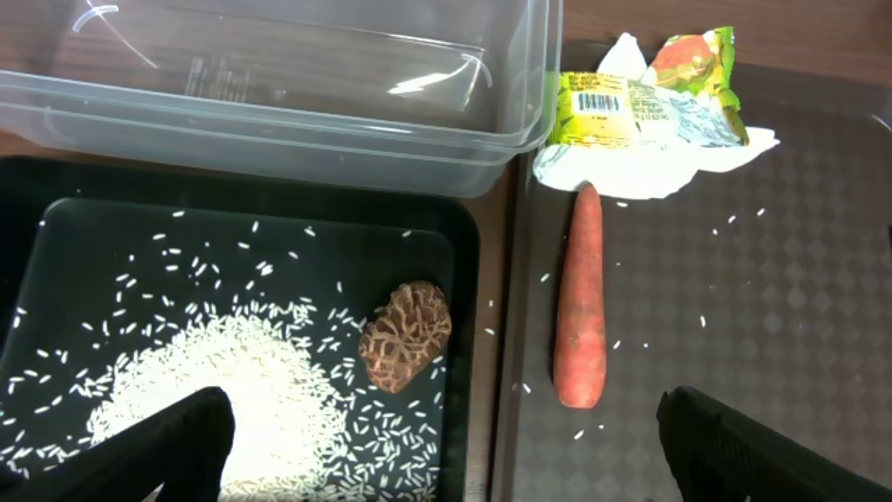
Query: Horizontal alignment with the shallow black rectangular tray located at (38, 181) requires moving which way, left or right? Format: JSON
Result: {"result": "left"}
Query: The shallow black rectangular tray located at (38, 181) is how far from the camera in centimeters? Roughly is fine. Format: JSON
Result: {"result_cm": 25}
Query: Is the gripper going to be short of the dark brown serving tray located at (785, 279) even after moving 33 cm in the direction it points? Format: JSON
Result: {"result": false}
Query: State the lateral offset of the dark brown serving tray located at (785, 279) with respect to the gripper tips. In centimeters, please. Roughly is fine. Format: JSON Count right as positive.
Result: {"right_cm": 22}
